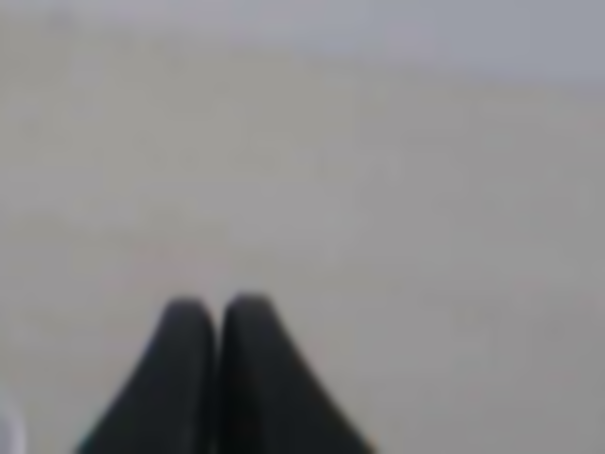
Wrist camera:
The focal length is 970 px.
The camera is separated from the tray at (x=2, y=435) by 37.3 cm.
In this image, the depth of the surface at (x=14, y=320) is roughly 42.5 cm.
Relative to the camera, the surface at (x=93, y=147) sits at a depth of 55.0 cm.
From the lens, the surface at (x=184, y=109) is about 59.9 cm away.
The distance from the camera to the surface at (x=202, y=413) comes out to 9.2 cm.
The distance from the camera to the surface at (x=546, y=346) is 45.4 cm.
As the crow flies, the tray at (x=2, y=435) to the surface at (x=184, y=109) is 27.5 cm.
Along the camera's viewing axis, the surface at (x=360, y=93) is 64.2 cm out.
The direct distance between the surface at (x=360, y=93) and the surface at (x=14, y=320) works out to 30.1 cm.
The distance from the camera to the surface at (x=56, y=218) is 49.1 cm.
